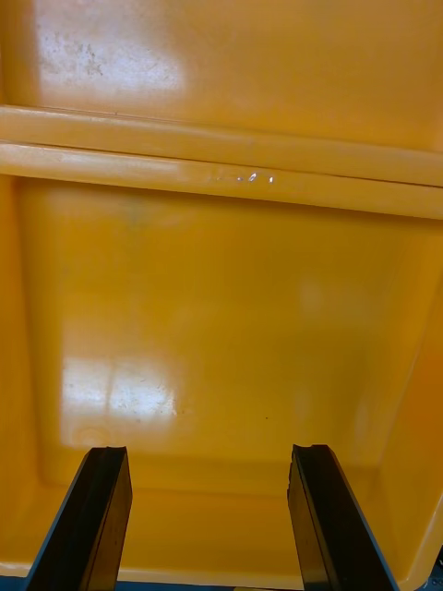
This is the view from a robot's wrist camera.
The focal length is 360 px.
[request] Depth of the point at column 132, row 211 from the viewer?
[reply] 243mm
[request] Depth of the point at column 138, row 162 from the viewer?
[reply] 172mm
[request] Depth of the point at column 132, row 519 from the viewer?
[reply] 310mm
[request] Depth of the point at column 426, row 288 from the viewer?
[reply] 265mm
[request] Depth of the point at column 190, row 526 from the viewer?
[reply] 309mm
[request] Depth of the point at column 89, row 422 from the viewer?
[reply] 301mm
